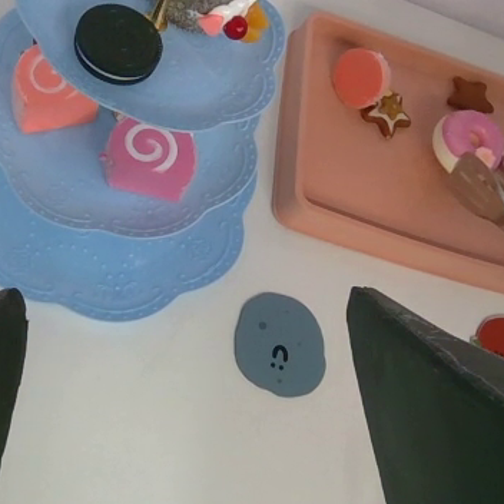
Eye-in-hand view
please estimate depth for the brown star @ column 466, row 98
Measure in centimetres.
64.9cm
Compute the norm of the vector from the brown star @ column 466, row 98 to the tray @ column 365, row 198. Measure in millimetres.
181mm
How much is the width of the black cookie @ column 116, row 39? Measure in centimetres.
4.6cm
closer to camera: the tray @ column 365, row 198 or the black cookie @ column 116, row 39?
The black cookie
